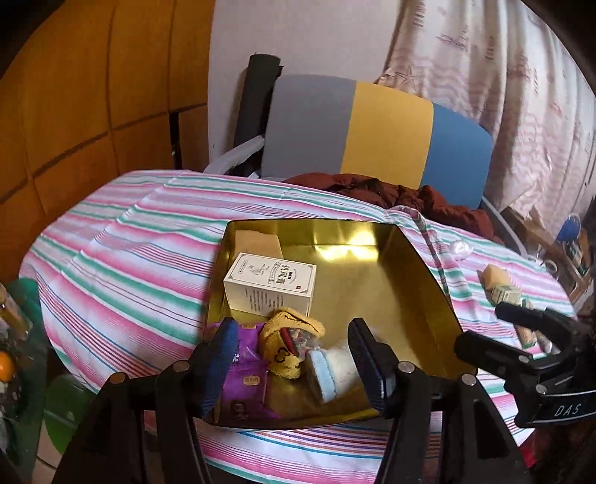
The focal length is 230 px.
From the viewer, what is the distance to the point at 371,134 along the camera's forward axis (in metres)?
0.845

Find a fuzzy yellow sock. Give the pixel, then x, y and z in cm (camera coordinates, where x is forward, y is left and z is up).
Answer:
(273,346), at (18.8, 1.6, -7.4)

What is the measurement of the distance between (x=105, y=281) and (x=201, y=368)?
33.5 centimetres

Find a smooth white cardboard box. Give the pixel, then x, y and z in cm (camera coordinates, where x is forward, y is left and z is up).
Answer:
(270, 285), at (23.8, 2.3, -2.6)

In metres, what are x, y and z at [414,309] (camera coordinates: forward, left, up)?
(0.288, -0.172, -0.069)

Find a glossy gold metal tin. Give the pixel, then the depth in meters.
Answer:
[421, 298], 0.286 meters

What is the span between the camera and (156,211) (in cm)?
42.9

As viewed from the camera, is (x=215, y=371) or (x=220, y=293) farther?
(x=220, y=293)

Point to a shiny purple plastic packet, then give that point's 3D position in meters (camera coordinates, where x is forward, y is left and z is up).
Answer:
[247, 376], at (0.176, 0.038, -0.099)

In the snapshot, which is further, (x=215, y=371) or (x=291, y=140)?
(x=291, y=140)

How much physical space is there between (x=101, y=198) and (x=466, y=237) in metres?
1.015

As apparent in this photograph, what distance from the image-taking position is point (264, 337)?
0.205 meters

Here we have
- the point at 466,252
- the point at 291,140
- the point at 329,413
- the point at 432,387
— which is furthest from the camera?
the point at 291,140

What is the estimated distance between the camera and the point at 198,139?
117.4cm

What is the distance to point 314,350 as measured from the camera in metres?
0.184

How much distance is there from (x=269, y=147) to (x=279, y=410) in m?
1.054

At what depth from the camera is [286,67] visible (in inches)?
35.67

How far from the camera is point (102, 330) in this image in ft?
0.709

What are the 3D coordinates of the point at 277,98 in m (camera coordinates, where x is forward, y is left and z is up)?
(0.873, 0.069, 0.755)

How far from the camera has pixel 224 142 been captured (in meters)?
1.317

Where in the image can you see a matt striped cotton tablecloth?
[123, 268]

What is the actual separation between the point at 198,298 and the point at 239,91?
1.338 metres
